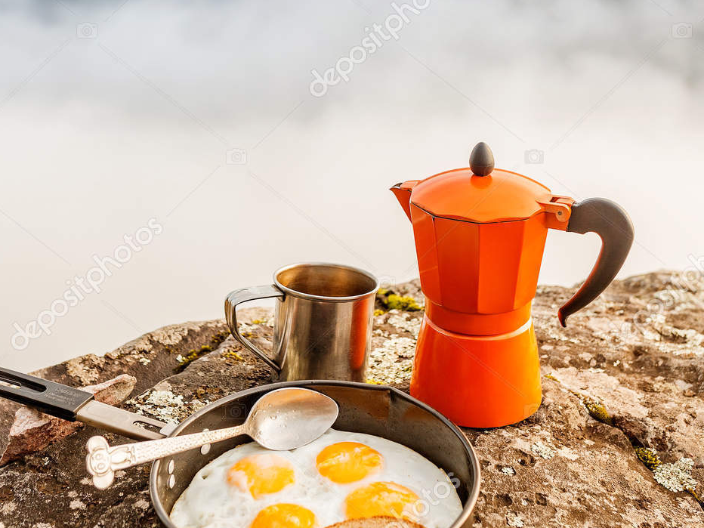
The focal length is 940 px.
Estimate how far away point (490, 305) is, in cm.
66.1
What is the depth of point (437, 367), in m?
0.69
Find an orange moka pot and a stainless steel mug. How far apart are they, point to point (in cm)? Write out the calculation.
Orange moka pot: pixel (494, 282), depth ≈ 65.3 cm
Stainless steel mug: pixel (314, 321), depth ≈ 68.4 cm
Difference across the image ≈ 12.9 cm
Depth difference = 68.4 − 65.3 = 3.1 cm
Straight-line distance = √(difference across the image² + depth difference²) = √(12.9² + 3.1²) = 13.3 cm
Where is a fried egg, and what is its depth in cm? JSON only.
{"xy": [309, 495], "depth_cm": 54.7}
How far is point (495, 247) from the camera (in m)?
0.64
